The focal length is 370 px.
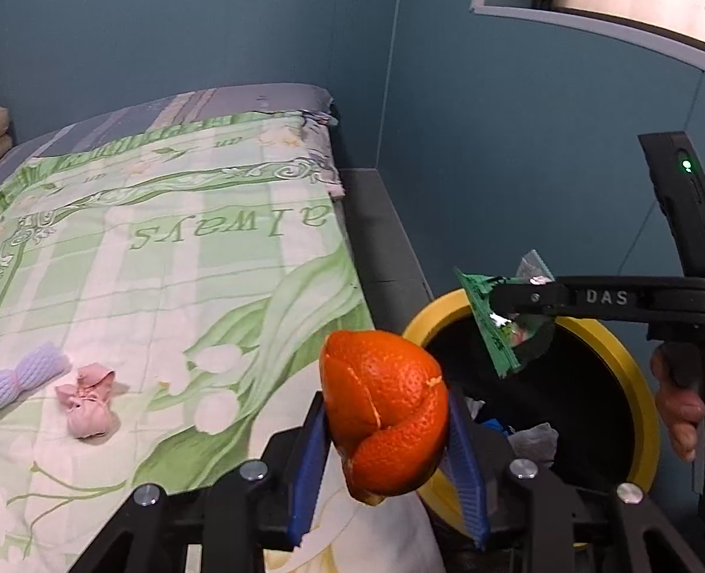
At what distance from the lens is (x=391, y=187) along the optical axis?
158.1 centimetres

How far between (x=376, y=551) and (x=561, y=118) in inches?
25.29

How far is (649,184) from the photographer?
33.2cm

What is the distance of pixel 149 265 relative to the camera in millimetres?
478

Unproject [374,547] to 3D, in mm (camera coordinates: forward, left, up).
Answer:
(237, -13, -208)

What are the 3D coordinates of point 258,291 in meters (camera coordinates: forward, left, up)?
(0.445, 0.118, -0.006)

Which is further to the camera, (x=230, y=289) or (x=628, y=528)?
(x=230, y=289)

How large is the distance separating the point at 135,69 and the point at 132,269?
1.483m

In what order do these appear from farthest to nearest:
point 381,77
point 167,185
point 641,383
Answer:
point 381,77 → point 167,185 → point 641,383

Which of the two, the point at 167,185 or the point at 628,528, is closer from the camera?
the point at 628,528

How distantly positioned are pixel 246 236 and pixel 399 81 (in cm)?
120.1

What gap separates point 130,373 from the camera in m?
0.345

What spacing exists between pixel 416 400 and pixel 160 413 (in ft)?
1.019

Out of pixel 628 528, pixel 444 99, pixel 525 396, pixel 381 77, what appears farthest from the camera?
pixel 381 77

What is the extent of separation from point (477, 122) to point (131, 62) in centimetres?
158.9

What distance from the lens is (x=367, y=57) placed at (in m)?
1.449

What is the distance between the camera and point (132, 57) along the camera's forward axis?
1234 mm

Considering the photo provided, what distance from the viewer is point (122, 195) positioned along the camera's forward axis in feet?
2.047

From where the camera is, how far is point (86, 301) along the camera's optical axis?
1.395 ft

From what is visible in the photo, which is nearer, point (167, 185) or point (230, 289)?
point (230, 289)

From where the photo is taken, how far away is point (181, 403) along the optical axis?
0.322 metres

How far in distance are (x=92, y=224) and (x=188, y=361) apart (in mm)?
426

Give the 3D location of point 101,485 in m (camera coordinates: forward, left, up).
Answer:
(0.244, 0.244, -0.178)
